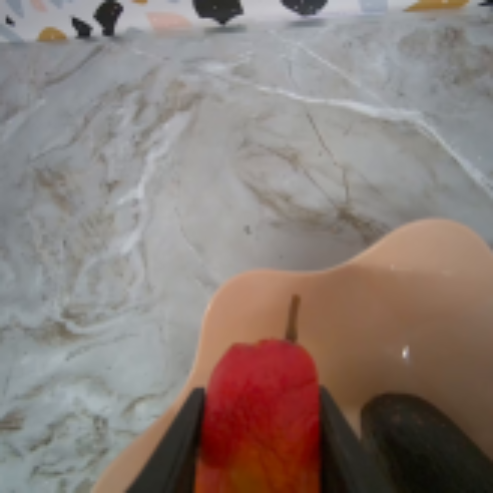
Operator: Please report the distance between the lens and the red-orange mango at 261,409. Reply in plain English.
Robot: 7.3 cm, roughly.
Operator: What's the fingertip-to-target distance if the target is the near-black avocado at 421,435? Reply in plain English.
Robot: About 7.5 cm.
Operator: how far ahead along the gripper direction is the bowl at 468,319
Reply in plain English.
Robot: About 3.8 cm, forward only.
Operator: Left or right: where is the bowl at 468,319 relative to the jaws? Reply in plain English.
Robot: Right, no doubt.
